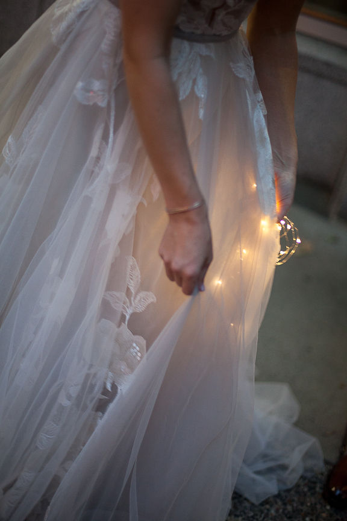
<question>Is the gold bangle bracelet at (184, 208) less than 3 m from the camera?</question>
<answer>yes</answer>
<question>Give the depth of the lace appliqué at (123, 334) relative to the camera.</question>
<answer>The depth is 1.22 m.</answer>
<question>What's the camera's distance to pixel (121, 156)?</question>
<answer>1.19 m or so.</answer>
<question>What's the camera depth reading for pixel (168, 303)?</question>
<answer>Approximately 1.23 m.</answer>
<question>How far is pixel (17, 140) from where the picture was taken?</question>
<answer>1.28 m.</answer>
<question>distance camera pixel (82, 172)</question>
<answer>1.21 m or so.</answer>
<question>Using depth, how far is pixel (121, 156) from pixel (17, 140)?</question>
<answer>Best guess: 0.20 m.</answer>
